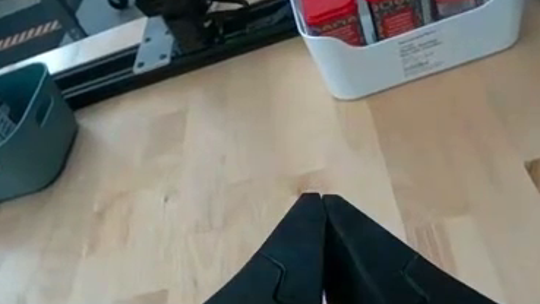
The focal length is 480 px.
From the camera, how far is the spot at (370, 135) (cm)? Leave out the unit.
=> 40.6
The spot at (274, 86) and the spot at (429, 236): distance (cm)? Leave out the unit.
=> 23.6
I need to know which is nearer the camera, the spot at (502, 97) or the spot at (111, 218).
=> spot at (502, 97)
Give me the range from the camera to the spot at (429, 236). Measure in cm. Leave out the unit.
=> 32.7
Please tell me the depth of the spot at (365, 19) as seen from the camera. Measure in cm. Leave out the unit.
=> 44.0
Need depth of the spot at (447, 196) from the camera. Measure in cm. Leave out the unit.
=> 34.2
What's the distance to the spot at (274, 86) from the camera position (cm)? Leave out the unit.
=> 49.6
